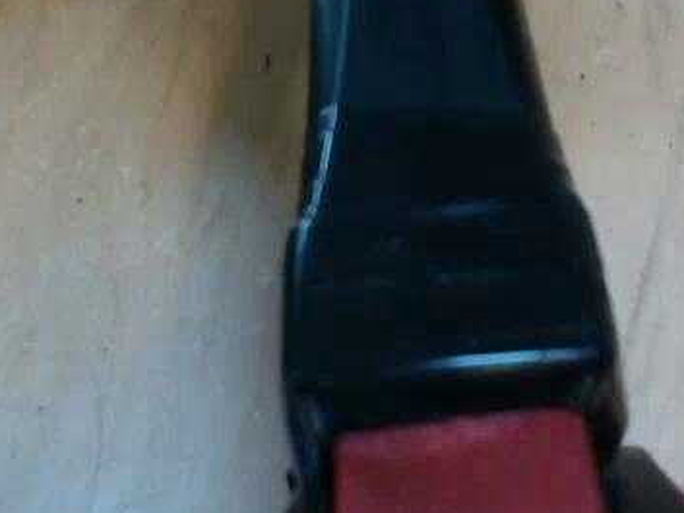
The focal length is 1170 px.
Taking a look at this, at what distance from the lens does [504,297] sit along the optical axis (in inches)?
3.64

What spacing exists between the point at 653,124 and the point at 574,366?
0.19 m

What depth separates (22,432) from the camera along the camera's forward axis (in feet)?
0.78

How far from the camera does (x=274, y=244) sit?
0.26 m

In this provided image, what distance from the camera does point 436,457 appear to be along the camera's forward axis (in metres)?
0.09

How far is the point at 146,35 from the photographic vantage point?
0.28 metres

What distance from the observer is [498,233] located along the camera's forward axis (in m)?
0.10

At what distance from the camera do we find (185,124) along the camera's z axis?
0.27 meters

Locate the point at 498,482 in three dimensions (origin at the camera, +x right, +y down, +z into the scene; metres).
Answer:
(0.011, 0.017, 0.085)

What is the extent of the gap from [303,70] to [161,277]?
0.06 metres

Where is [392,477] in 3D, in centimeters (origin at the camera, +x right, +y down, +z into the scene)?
(0.4, 1.6, 8.6)

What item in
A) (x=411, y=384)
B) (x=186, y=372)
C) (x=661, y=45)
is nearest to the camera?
(x=411, y=384)

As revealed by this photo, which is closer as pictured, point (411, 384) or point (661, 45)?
point (411, 384)

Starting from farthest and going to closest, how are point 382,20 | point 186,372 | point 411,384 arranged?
point 186,372 → point 382,20 → point 411,384

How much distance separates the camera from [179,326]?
24.7 centimetres

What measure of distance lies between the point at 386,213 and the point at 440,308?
0.037ft

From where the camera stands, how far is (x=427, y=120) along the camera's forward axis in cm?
10.7

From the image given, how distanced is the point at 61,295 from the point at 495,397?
17.7 centimetres

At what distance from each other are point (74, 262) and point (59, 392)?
0.03m

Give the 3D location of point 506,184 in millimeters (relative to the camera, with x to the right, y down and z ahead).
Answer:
(14, -6, 100)

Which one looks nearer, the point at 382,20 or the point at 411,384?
the point at 411,384

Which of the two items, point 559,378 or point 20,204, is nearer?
point 559,378

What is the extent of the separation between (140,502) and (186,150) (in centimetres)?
8.0
